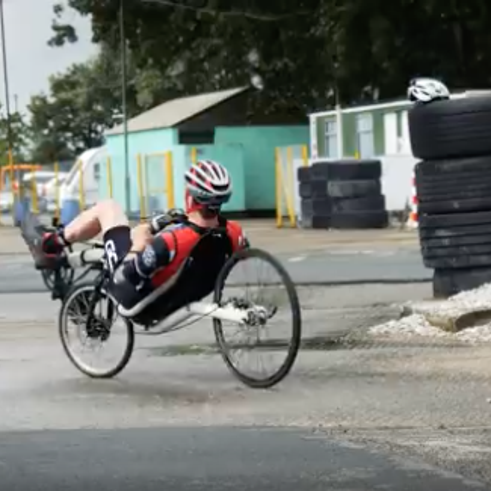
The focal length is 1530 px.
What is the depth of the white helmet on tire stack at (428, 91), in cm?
1372.7
